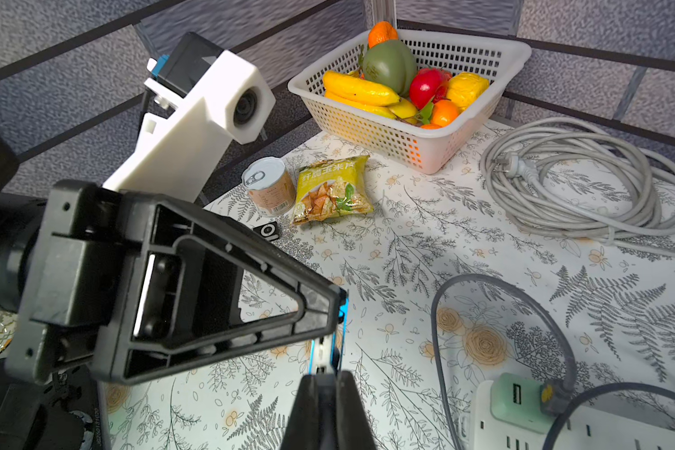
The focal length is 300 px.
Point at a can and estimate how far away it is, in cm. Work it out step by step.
Position in the image: (268, 183)
Edge pixels: (257, 160), (283, 212)
Size in the image = √((283 − 257)² + (212 − 160)²) = 58 px
Real size ≈ 9.5 cm
Distance from the camera = focal length × real size ÷ size in the image = 300 × 9.5 ÷ 58 = 49.1 cm
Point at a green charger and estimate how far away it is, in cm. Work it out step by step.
Position in the image: (516, 393)
Edge pixels: (515, 424), (530, 379)
Size in the image = √((530 − 515)² + (424 − 379)²) = 47 px
Real size ≈ 3.4 cm
Distance from the camera = focal length × real size ÷ size in the image = 300 × 3.4 ÷ 47 = 21.7 cm
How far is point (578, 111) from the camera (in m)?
0.475
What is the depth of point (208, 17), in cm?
49.2
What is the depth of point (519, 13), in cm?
47.4
